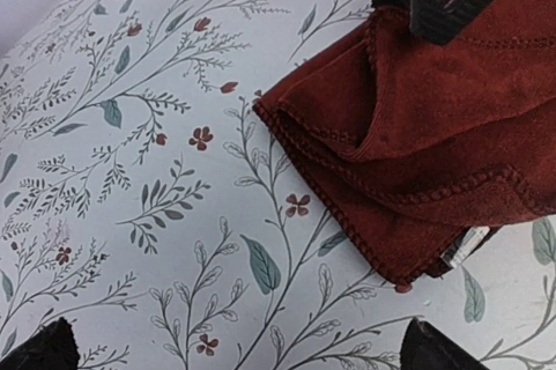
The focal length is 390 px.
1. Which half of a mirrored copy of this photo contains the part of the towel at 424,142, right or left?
left
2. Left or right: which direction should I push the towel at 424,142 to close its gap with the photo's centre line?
left
